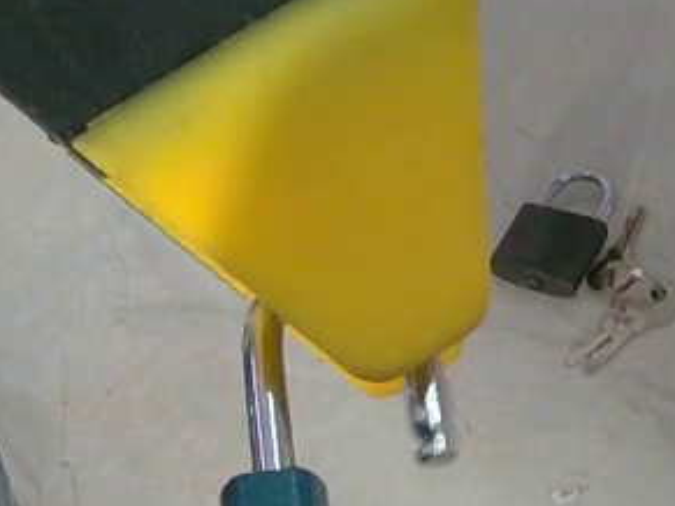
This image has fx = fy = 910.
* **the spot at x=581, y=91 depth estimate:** 38 centimeters
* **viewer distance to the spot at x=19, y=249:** 44 centimeters
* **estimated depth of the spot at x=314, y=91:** 7 centimeters
